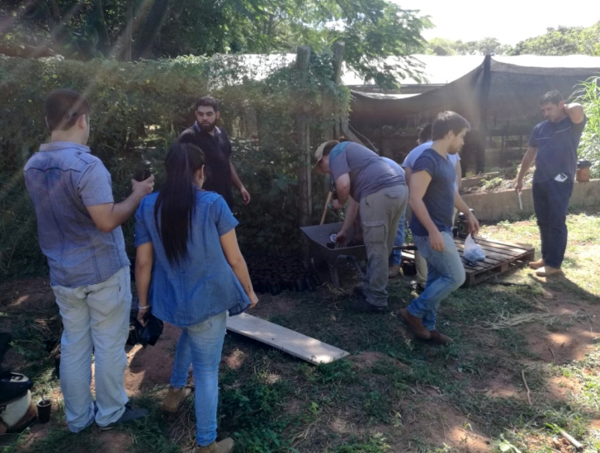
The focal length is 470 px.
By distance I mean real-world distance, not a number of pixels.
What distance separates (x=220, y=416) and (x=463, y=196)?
6.31m

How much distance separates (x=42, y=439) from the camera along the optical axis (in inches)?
109

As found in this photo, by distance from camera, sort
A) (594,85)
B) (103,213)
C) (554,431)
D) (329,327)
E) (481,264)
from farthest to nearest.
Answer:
(594,85) > (481,264) > (329,327) > (554,431) > (103,213)

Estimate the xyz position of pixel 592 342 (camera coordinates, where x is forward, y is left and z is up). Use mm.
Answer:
(3979, -2467, -981)

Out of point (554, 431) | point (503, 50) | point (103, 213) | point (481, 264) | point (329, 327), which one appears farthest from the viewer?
point (503, 50)

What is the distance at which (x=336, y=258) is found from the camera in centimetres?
483

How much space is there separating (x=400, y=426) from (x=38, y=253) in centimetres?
509

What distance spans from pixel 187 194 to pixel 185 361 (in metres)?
1.19

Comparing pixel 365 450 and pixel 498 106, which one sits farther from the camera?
pixel 498 106

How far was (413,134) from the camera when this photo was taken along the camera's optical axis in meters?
11.4

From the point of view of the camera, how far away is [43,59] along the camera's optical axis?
18.6 ft

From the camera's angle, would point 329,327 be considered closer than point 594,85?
Yes

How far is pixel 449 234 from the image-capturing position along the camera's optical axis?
12.0 ft

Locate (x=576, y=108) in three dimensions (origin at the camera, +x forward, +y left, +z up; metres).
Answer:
(5.10, -2.98, 1.28)

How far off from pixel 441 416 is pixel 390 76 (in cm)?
567

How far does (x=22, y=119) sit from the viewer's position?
5793 mm

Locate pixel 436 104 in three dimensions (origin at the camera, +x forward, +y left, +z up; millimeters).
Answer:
(10500, -3034, 2719)

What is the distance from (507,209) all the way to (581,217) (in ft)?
3.78

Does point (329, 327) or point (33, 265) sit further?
point (33, 265)

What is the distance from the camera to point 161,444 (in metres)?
2.72

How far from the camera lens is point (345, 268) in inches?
228

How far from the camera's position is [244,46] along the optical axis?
11938 millimetres

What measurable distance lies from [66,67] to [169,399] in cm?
438
